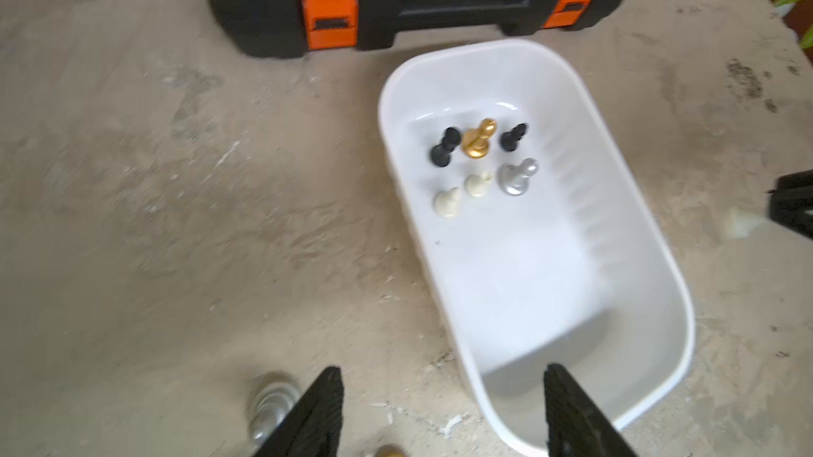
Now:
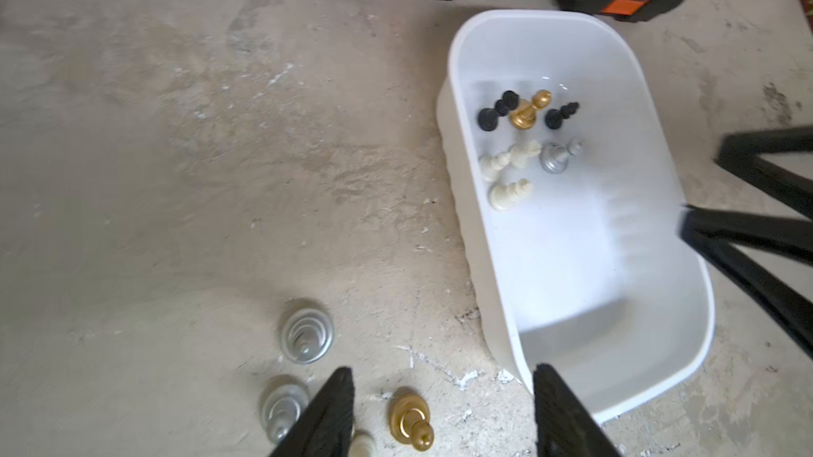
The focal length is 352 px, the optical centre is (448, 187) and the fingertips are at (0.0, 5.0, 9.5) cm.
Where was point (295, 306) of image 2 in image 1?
[263, 382]
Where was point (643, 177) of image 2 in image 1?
[603, 183]
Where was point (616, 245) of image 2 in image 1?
[590, 257]
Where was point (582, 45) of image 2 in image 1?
[516, 68]
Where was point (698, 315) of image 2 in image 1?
[678, 314]
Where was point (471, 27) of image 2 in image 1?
[398, 76]
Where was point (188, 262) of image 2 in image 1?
[151, 357]
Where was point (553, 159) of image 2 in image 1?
[512, 183]
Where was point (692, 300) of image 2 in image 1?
[671, 299]
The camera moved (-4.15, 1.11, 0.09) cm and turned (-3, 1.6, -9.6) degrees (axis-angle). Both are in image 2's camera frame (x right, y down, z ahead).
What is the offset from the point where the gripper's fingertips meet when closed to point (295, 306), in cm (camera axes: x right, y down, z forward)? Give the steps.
In image 1: (263, 382)
Lens distortion: small
Corrected for the turn = (263, 382) rotated by (3, -1.6, 9.6) degrees = (227, 328)
Shift in x = 227 - 295 = -68 px
Pixels from centre = 227 - 448 = -221 px
Depth = (focal length × move right - pixels from centre × move ahead) / shift = (352 × (-4.15) - (-221) × 0.09) / (-68) = (-1460.8 - (-19.89)) / (-68) = -1440.91 / (-68) = 21.2 cm
Right of the camera ≈ -9.2 cm
Down from the camera ≈ 6.8 cm
Offset = (right, down, depth) - fingertips = (-9.2, 6.8, 21.2) - (0.0, 5.0, 9.5) = (-9.2, 1.8, 11.7) cm
Between the fingers? no
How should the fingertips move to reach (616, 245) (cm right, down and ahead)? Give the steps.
In image 1: (590, 257)
Lens distortion: small
Corrected for the turn = (590, 257) rotated by (3, -1.6, 9.6) degrees = (566, 259)
Shift in x = 566 - 616 = -50 px
Pixels from centre = 566 - 448 = 118 px
Depth = (focal length × move right - pixels from centre × move ahead) / shift = (352 × (-4.15) - 118 × 0.09) / (-50) = (-1460.8 - 10.62) / (-50) = -1471.42 / (-50) = 29.4 cm
Right of the camera ≈ 14.1 cm
Down from the camera ≈ 4.6 cm
Offset = (right, down, depth) - fingertips = (14.1, 4.6, 29.4) - (0.0, 5.0, 9.5) = (14.1, -0.4, 19.9) cm
Between the fingers? no
